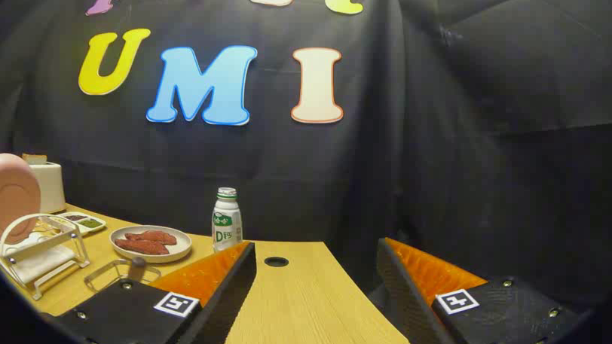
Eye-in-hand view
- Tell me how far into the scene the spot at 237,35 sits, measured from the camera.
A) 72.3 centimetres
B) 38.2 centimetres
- A)
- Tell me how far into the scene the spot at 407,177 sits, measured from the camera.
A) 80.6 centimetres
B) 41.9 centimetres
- A)
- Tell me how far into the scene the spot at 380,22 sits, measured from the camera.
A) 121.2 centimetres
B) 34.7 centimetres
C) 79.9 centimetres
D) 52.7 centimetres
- C)
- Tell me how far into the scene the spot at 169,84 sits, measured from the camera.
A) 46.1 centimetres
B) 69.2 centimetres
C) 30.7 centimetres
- B)
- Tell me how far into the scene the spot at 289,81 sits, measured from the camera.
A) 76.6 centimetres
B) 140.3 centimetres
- A)
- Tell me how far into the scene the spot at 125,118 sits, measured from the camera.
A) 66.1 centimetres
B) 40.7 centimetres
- A)
